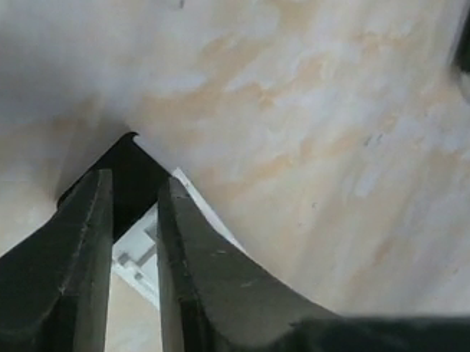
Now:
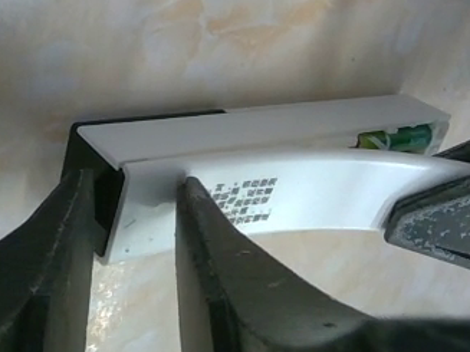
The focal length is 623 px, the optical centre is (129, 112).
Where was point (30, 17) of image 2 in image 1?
[18, 188]
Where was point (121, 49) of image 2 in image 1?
hidden
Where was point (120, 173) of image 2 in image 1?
moved
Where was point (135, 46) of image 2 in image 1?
hidden
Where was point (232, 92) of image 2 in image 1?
hidden
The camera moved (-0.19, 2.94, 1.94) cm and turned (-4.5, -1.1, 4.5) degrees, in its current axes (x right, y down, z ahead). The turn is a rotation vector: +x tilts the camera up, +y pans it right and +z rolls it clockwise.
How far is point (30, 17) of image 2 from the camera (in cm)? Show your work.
Same point in image 1: (18, 188)
Lens distortion: small
Without the rotation = (18, 188) rotated by (4.5, 1.1, -4.5) degrees = (35, 147)
Shift in y = 147 - 17 = 130 px
Pixels from centre = 147 - 112 = 35 px
Depth = (focal length * move down - pixels from centre * move ahead) / shift = (623 * 2.94 - 35 * 1.94) / 130 = (1831.62 - 67.9) / 130 = 1763.72 / 130 = 13.6 cm
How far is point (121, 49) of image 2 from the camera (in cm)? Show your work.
Same point in image 1: hidden, so can't triangulate
Depth ≈ 15.5 cm
